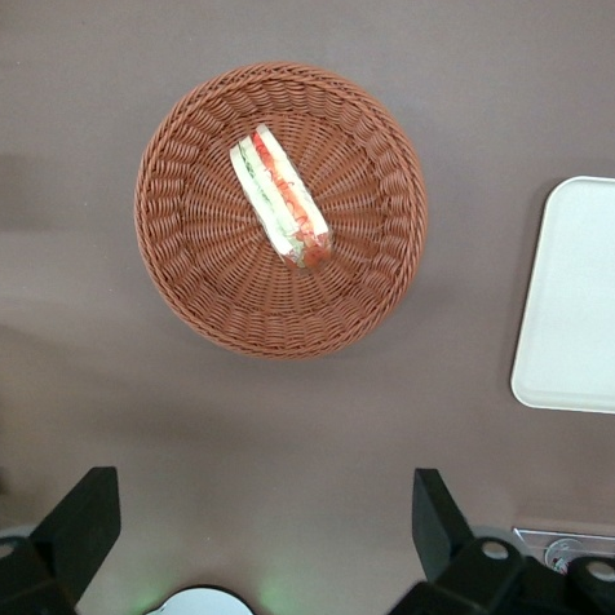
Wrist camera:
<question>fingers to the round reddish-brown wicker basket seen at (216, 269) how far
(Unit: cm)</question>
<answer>42.1 cm.</answer>
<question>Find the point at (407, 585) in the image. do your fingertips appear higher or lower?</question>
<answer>Higher.</answer>
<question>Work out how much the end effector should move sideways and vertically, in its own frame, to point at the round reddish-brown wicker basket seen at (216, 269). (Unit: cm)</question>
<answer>Left by 8.7 cm / up by 3.7 cm.</answer>
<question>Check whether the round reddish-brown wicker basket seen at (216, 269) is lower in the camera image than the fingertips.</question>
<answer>No.</answer>
